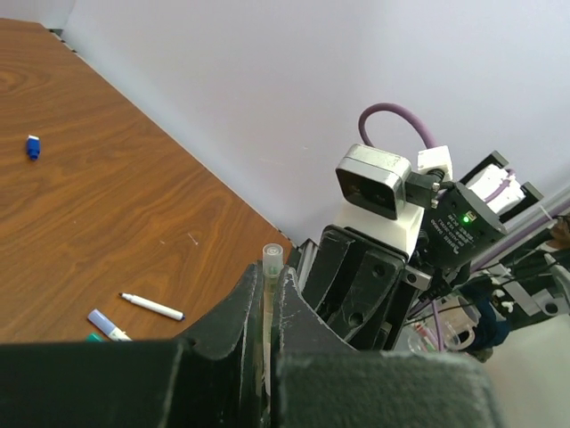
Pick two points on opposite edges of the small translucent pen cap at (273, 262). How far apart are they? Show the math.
Physical size ≈ 1.3 cm
Edges: (273, 243), (273, 275)
Size in the image = 275 - 243 = 32 px
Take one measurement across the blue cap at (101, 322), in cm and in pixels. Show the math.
Physical size ≈ 3.0 cm
Edges: (90, 312), (111, 331)
Size in the image = √((111 - 90)² + (331 - 312)²) = 28 px
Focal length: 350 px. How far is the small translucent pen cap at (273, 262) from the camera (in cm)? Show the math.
Depth = focal length × physical size / size in the image = 350 × 1.3 / 32 = 14.2 cm
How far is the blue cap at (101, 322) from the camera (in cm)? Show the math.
Depth = focal length × physical size / size in the image = 350 × 3.0 / 28 = 37.5 cm
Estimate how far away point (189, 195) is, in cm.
65.7
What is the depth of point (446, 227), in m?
0.269
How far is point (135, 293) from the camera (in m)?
0.434
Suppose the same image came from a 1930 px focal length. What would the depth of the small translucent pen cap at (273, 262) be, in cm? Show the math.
Depth = focal length × physical size / size in the image = 1930 × 1.3 / 32 = 78.4 cm
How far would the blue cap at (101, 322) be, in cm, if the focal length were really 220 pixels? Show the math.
Depth = focal length × physical size / size in the image = 220 × 3.0 / 28 = 23.6 cm
